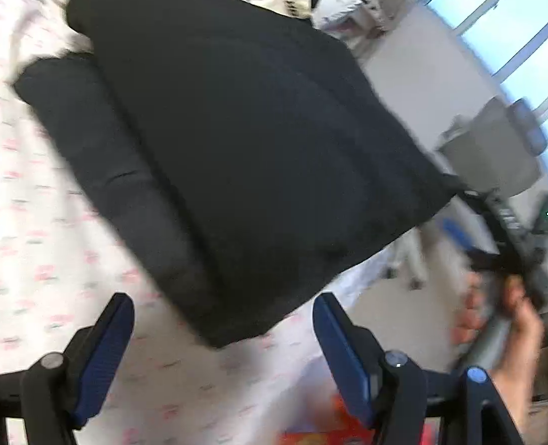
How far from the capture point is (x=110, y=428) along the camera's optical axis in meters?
0.178

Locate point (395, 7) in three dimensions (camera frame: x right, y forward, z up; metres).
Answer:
(0.999, 1.789, 1.594)

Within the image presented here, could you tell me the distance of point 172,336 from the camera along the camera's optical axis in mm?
250

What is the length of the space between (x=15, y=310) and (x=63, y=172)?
0.149 m

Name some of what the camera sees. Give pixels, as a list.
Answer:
- folded black fleece garment (235, 145)

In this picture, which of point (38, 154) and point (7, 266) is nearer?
point (7, 266)

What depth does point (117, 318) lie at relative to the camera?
0.294 ft

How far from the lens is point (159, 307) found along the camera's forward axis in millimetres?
256

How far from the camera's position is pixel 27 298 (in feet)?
0.604

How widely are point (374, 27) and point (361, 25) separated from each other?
0.140 m

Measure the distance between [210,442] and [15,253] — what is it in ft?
0.802

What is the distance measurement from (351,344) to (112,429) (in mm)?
218

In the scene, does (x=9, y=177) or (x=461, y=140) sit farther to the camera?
(x=461, y=140)

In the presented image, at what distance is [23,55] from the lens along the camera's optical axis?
255 mm

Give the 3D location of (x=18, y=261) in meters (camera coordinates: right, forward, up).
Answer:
(-0.212, 0.192, -0.034)

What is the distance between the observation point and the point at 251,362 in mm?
281

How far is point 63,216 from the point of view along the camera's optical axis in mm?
239

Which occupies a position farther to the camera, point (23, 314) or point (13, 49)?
point (13, 49)
